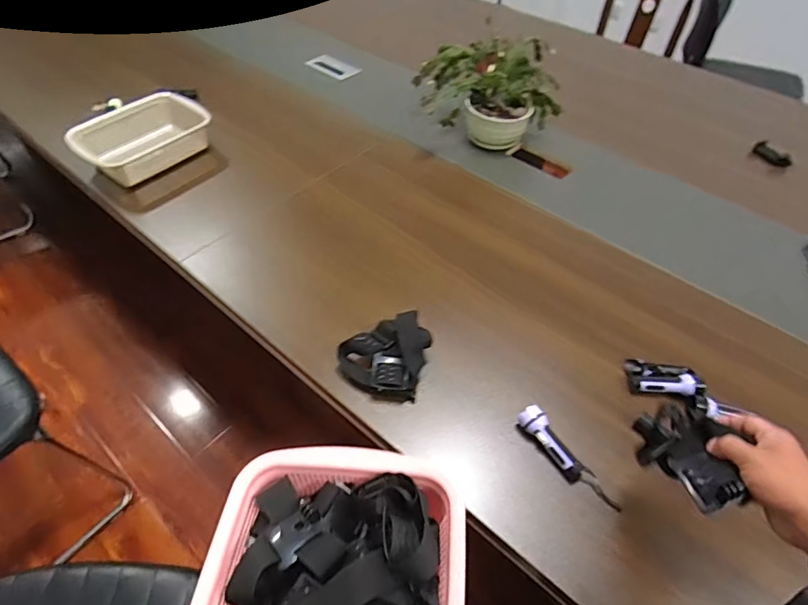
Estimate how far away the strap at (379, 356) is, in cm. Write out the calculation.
Opposite edges: (338, 346), (431, 346)
True span ≈ 14.3 cm
Span in the image = 431 - 338 = 93 px
Focal length ≈ 490 px
Distance from the camera = focal length · true span / span in the image = 490 · 14.3 / 93 = 75.3 cm
